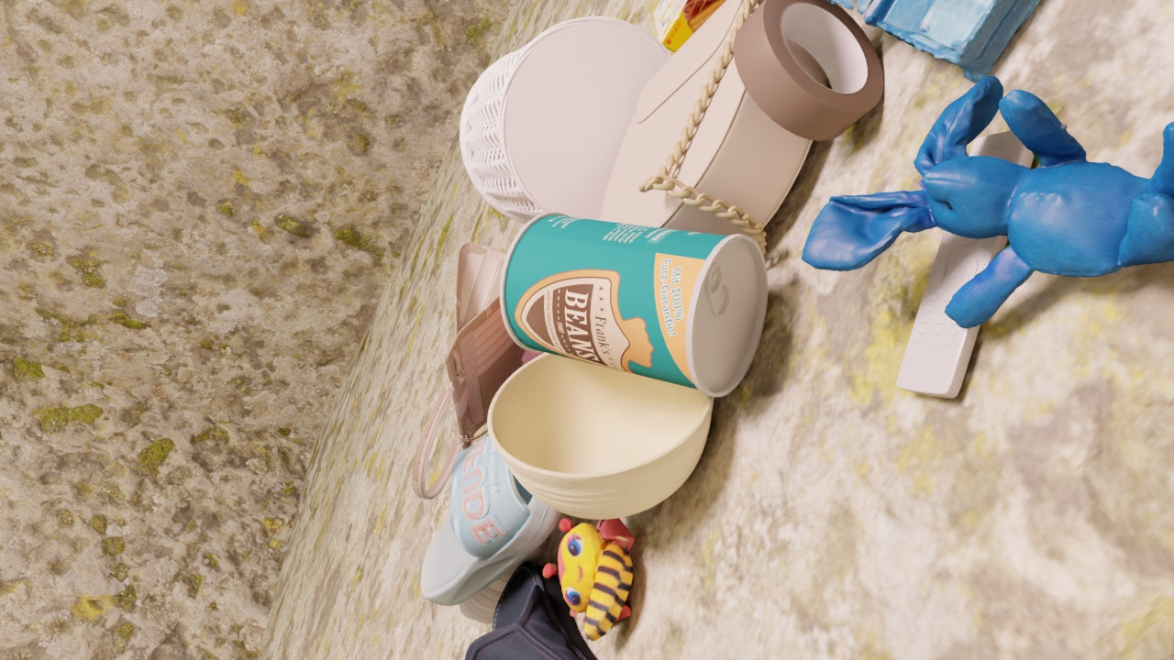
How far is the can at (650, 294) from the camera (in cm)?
54.9
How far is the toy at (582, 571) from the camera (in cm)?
59.8
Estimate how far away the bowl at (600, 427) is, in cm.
57.3
